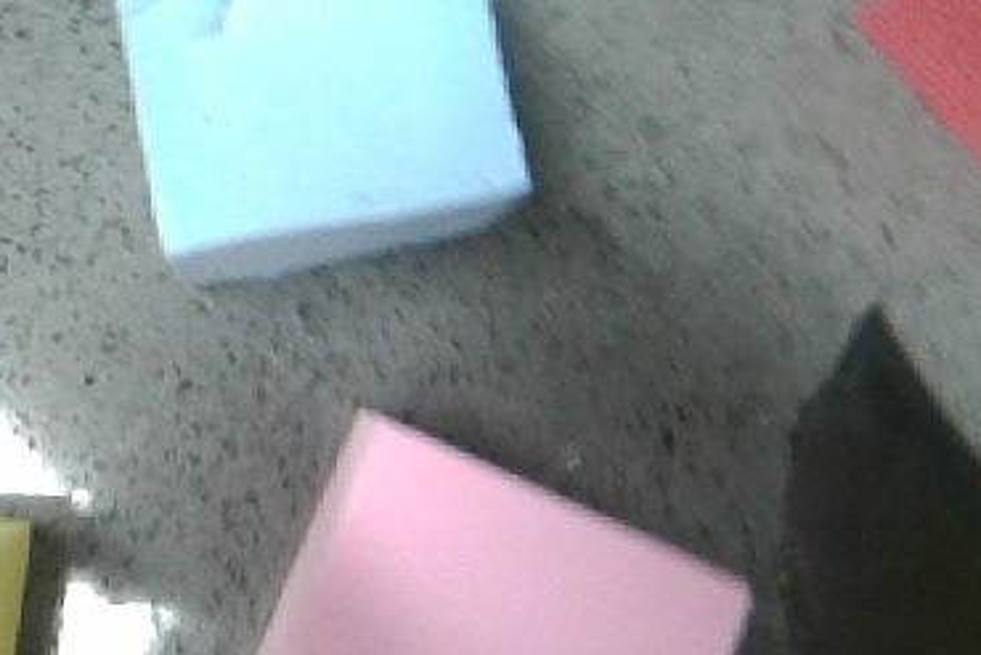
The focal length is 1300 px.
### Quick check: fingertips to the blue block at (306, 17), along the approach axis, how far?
0.112 m

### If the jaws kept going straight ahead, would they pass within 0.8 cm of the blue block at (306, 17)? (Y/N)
N

